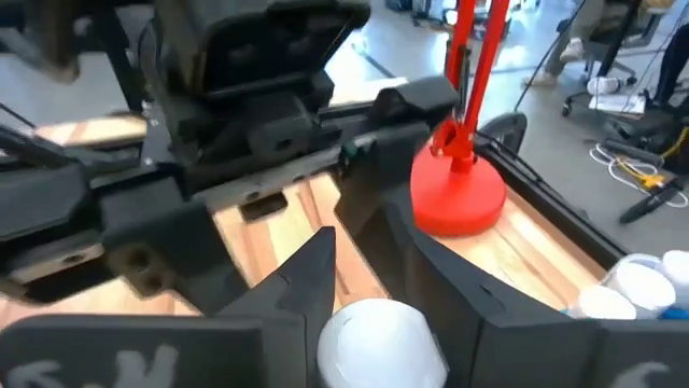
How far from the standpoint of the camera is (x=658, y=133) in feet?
6.536

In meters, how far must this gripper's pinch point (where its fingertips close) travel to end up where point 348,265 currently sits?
0.231

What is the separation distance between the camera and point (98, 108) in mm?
2357

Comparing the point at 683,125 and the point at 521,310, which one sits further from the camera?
the point at 683,125

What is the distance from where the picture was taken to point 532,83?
2.840 meters

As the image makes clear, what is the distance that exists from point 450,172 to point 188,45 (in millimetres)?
350

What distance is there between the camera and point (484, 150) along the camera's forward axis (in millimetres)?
456

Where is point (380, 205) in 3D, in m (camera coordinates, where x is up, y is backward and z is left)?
(-0.004, -0.141, -0.016)

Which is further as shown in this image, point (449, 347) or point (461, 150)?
point (461, 150)

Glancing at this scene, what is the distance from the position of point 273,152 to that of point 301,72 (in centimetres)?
3.1

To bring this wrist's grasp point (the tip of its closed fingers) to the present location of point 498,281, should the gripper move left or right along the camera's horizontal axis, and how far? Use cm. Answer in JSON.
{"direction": "right", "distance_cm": 2.2}

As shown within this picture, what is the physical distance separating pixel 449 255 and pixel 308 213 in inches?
12.31

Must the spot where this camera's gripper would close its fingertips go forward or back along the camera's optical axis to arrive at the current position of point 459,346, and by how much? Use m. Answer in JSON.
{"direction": "back", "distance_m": 0.040}

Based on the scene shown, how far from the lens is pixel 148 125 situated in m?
0.491

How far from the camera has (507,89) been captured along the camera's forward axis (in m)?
2.750

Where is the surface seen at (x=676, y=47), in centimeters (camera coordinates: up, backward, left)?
(85.5, -200.7, -193.8)

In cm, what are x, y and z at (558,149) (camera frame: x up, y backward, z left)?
(28.1, -208.5, -130.4)

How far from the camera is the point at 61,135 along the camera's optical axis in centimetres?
51.2

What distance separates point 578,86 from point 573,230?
9.903 ft

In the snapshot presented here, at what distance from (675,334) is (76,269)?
0.509 ft

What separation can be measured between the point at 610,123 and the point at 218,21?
281.0 cm

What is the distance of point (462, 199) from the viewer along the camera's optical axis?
0.371 m

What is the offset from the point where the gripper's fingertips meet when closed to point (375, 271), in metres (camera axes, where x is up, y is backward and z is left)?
(-0.014, -0.044, -0.004)

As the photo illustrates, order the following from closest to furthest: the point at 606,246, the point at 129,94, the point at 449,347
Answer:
the point at 449,347 < the point at 606,246 < the point at 129,94

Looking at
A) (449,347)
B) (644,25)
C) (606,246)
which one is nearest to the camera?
(449,347)

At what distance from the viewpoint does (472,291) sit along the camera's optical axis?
6.8 cm

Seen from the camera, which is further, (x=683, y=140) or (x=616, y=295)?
(x=683, y=140)
